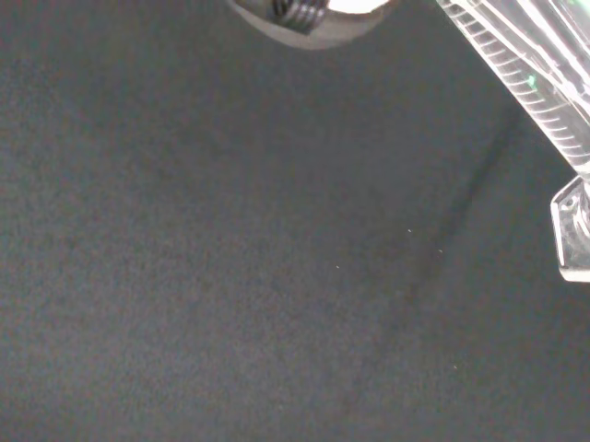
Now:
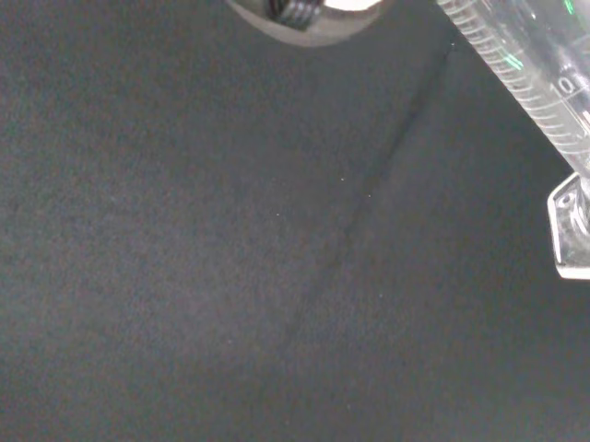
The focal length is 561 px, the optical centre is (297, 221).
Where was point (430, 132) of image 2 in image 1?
[509, 182]
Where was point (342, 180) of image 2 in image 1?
[409, 231]
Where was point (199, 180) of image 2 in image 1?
[255, 226]
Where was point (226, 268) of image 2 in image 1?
[280, 323]
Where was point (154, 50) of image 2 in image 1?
[216, 93]
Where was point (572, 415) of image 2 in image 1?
out of view
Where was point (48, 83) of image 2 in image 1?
[112, 124]
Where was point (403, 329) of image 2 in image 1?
[481, 409]
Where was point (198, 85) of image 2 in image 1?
[258, 128]
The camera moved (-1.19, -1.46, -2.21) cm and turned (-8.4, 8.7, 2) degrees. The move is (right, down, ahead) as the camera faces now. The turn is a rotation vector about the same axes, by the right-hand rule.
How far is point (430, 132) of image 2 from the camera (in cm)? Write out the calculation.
In image 1: (509, 182)
Lens distortion: small
With the camera's turn undone = (509, 182) rotated by (8.4, -8.7, -2) degrees = (417, 96)
Disparity in y = 96 - 132 = -36 px
Pixels from centre = 96 - 221 = -125 px
Depth = (focal length · move down - pixels from centre · move ahead) / disparity = (561 · (-1.46) - (-125) · (-2.21)) / (-36) = (-819.06 - 276.25) / (-36) = -1095.31 / (-36) = 30.4 cm
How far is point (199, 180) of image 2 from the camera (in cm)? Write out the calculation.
In image 1: (255, 226)
Lens distortion: small
With the camera's turn undone = (255, 226) rotated by (8.4, -8.7, -2) degrees = (165, 145)
Disparity in y = 145 - 180 = -35 px
Pixels from centre = 145 - 221 = -76 px
Depth = (focal length · move down - pixels from centre · move ahead) / disparity = (561 · (-1.46) - (-76) · (-2.21)) / (-35) = (-819.06 - 167.96) / (-35) = -987.02 / (-35) = 28.2 cm
